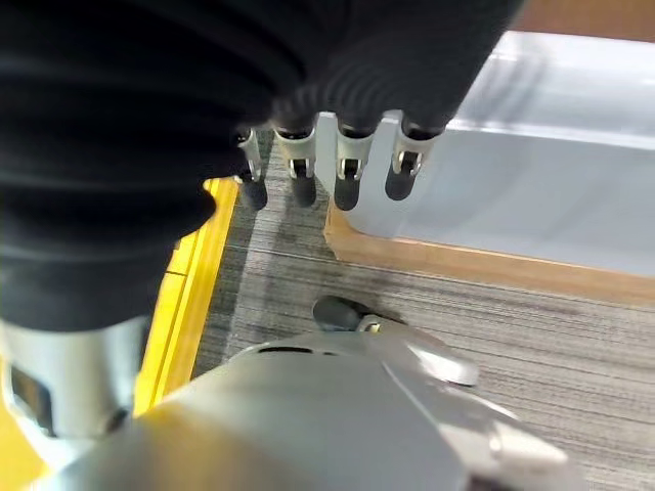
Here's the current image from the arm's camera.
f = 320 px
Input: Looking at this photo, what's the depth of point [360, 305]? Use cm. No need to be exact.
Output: 57
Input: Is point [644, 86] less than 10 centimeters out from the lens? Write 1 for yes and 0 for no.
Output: 0
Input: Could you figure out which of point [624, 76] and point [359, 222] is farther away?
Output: point [359, 222]
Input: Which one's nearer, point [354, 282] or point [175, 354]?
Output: point [175, 354]
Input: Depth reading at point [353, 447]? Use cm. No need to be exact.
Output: 10
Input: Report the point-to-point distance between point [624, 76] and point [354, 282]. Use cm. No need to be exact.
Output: 47
